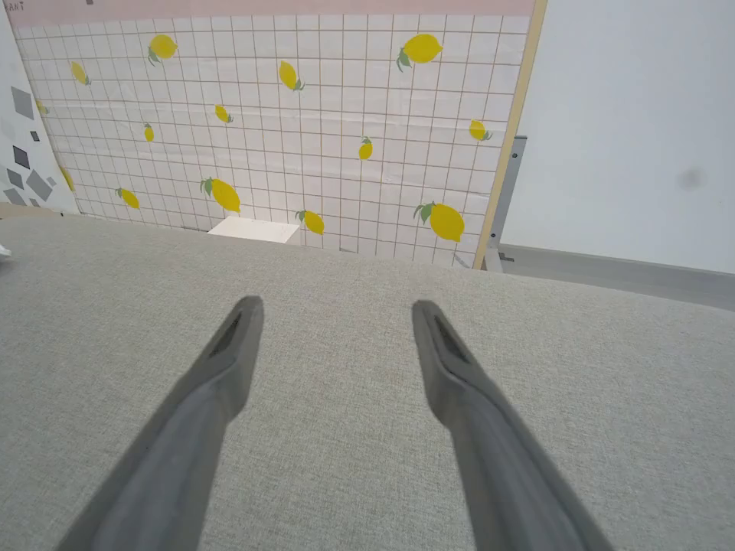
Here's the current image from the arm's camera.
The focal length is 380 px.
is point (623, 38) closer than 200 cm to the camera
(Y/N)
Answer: Y
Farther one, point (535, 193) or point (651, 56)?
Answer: point (535, 193)
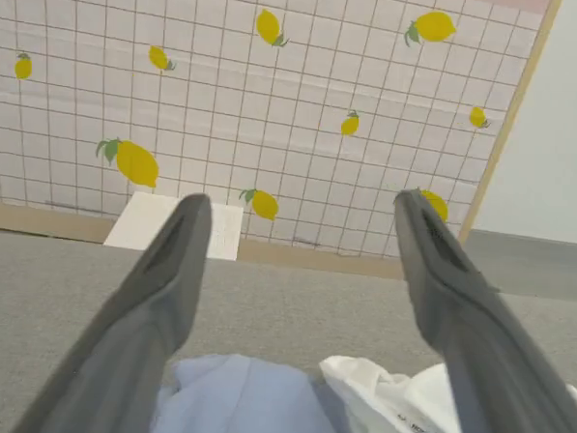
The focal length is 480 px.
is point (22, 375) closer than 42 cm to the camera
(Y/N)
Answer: Y
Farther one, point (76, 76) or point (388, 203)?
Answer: point (388, 203)
